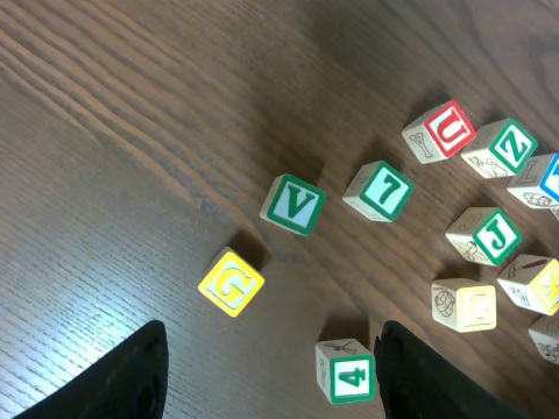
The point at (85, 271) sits 24.0 cm from the camera.
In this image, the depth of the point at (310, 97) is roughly 26.9 cm.
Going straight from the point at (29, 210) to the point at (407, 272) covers 26.1 cm.
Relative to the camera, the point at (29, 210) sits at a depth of 23.4 cm.
